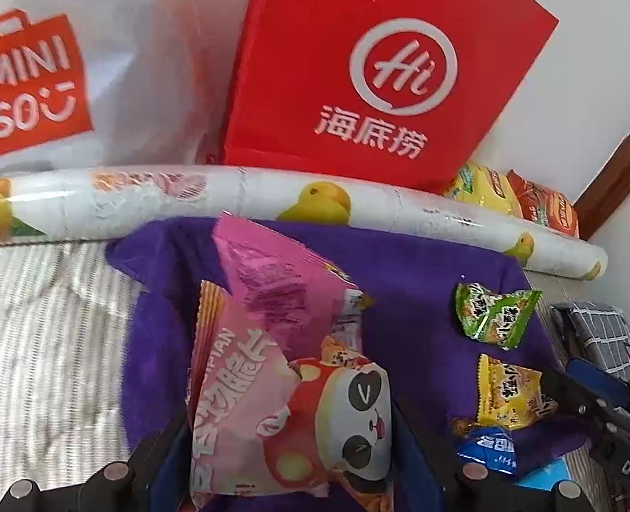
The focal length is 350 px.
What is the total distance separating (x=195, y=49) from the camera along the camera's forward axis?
213mm

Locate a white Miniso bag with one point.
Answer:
(18, 69)

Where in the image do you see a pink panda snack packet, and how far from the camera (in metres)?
(284,419), 0.088 metres

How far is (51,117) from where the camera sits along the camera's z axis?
0.533 feet

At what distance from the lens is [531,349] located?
10.94 inches

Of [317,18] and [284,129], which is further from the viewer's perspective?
[284,129]

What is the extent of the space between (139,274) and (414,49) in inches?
9.78

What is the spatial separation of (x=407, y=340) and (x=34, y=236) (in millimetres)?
291

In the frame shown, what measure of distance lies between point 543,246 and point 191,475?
42.7cm

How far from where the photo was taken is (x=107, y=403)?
0.159 meters

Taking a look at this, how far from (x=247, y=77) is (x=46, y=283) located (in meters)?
0.202

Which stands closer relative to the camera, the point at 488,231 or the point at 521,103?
the point at 488,231

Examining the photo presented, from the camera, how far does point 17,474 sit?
4.27 inches

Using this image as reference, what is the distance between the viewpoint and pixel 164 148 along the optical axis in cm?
23.6

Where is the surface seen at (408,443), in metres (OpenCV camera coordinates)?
(0.027, 0.051, 0.084)

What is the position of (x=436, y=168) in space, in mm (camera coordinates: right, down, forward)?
(115, -86, 311)

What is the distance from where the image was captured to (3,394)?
0.133 metres

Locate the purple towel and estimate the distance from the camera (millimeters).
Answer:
[414,284], 291 millimeters

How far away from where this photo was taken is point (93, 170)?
19.5 cm

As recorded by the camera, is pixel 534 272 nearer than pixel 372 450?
No
